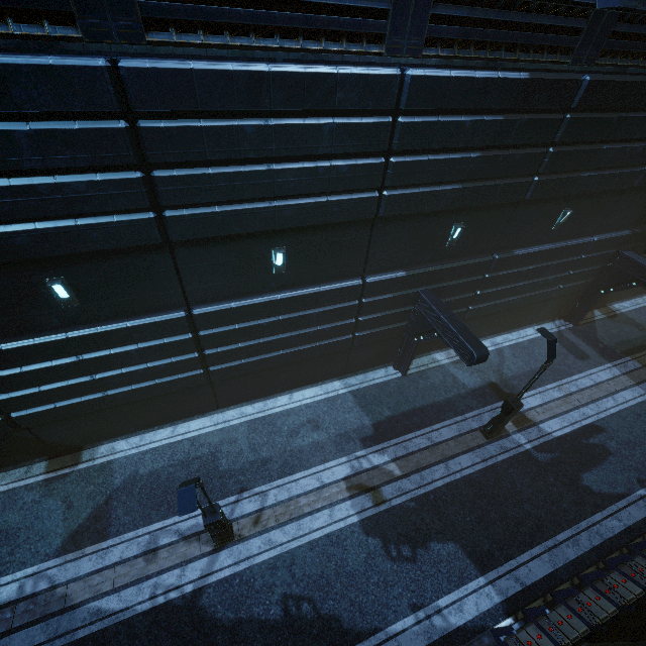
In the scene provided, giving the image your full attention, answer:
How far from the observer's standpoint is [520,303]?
1672 centimetres

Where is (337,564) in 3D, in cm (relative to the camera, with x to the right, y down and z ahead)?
(47, 781, 1043)

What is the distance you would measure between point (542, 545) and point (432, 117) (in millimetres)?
14182

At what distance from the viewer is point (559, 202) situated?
12781 mm

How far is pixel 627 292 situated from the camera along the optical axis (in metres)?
21.2

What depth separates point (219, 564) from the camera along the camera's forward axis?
403 inches

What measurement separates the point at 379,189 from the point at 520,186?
213 inches

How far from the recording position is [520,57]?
860 cm

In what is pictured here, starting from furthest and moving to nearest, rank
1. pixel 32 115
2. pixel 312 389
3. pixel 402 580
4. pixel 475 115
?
pixel 312 389 > pixel 402 580 > pixel 475 115 > pixel 32 115

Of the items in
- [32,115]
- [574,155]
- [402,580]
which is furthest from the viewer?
[574,155]

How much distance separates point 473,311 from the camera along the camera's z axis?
51.3 feet

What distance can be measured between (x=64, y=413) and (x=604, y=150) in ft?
67.9

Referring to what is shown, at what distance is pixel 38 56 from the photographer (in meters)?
5.41

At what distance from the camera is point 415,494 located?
477 inches

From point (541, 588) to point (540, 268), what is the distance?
12.5m

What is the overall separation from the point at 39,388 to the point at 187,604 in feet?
25.6

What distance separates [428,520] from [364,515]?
89.6 inches

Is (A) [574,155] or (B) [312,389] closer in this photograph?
(A) [574,155]

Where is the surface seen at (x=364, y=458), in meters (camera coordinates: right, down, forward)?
(1.68, 5.45, 12.96)

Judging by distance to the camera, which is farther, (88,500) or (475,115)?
(88,500)

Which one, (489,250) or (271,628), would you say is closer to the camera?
(271,628)

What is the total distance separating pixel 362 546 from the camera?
35.5 feet

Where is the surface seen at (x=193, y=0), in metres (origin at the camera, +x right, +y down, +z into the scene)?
(-2.39, -5.95, 5.96)
